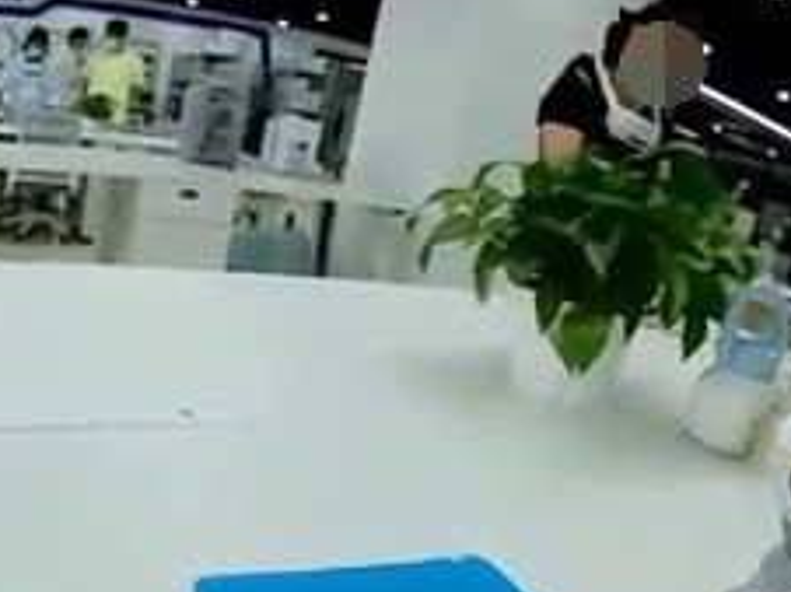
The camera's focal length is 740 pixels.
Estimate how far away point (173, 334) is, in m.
0.834
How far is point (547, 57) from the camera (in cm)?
301.7
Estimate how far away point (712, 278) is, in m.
0.760
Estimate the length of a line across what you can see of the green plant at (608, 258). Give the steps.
Real span ~ 32.0 cm
Opposite edges: (473, 275), (741, 243)
Apparent span = sqrt((741 - 473)**2 + (275 - 243)**2) = 270 px
